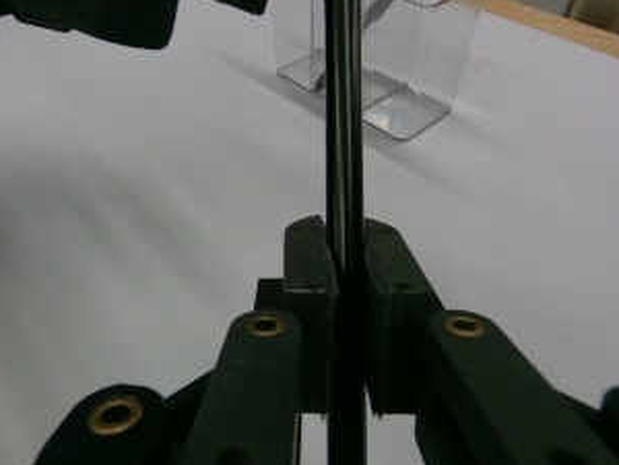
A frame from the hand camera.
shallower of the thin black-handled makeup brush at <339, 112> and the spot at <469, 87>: The thin black-handled makeup brush at <339, 112>.
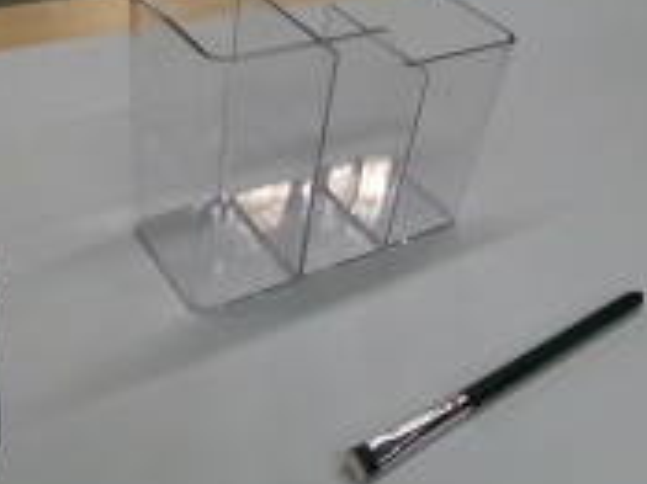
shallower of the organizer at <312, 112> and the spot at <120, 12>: The organizer at <312, 112>.
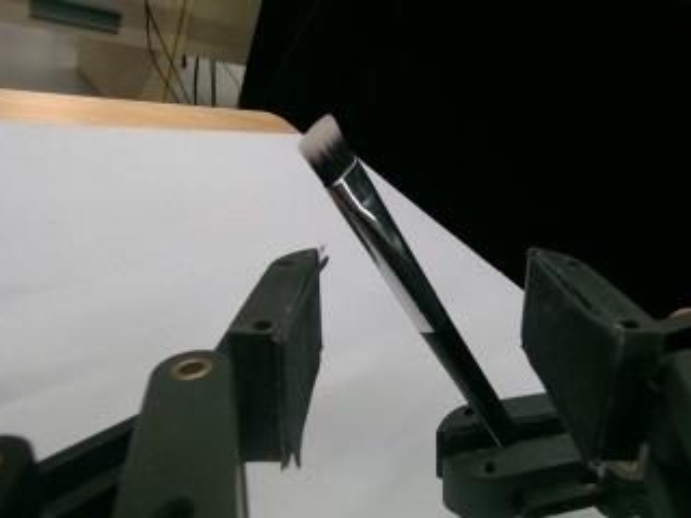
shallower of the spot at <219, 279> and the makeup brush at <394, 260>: The makeup brush at <394, 260>.
